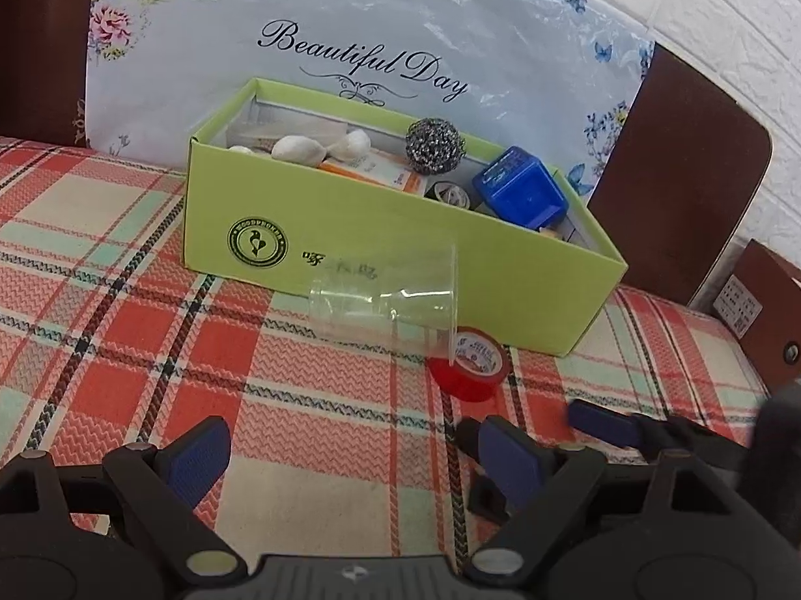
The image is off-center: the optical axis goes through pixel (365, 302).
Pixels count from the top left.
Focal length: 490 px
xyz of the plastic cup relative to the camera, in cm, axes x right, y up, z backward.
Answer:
2.4, 0.1, -29.4
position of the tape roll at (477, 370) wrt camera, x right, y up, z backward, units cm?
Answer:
7.2, -3.9, -27.5
